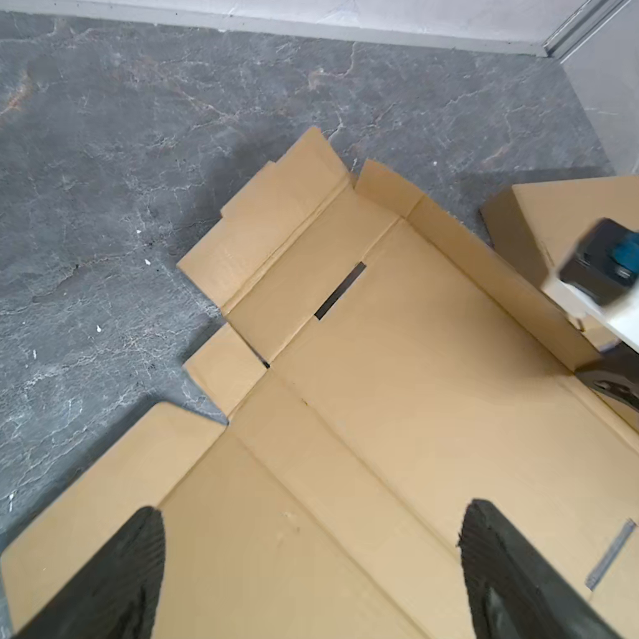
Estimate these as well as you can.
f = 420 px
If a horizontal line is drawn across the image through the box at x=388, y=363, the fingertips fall below it.
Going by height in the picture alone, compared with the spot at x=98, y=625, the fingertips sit higher.
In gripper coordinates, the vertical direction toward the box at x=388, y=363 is down.
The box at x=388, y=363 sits 25.2 centimeters from the gripper's fingertips.
